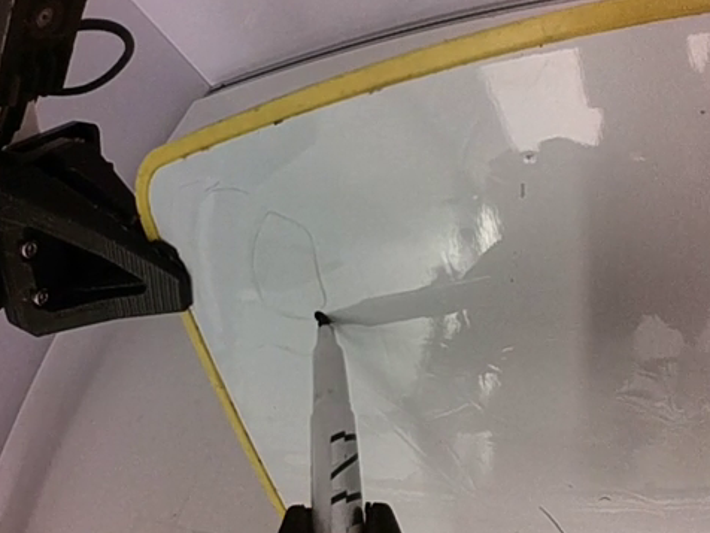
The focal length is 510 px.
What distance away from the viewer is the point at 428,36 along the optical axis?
476mm

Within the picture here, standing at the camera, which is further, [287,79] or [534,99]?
[287,79]

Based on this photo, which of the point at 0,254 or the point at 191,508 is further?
the point at 191,508

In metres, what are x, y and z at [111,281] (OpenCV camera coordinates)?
(-0.088, 0.005, 0.171)

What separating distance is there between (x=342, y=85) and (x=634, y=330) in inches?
3.37

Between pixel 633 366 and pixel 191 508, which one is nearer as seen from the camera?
pixel 633 366

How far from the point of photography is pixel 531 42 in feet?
0.282

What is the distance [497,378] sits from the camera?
0.127m

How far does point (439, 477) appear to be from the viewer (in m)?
0.154

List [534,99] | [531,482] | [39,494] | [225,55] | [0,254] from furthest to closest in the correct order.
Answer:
[225,55] > [39,494] > [0,254] > [531,482] > [534,99]

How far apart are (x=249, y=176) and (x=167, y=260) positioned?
1.91 inches

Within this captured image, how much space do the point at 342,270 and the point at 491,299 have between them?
0.039 metres

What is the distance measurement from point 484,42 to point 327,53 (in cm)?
57.7

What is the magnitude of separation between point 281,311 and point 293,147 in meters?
0.052

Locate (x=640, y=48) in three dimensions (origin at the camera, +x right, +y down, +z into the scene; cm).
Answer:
(5.2, -3.9, 7.7)

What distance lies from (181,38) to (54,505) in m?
0.645

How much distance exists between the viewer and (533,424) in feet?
0.421

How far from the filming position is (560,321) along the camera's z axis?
11.2cm

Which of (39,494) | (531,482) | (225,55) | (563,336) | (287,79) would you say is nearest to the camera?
(563,336)

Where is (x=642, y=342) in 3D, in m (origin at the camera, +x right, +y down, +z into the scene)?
(0.066, 0.017, 0.104)

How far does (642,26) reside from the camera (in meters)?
0.075

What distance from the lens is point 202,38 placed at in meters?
0.681

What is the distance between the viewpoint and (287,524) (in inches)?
3.19
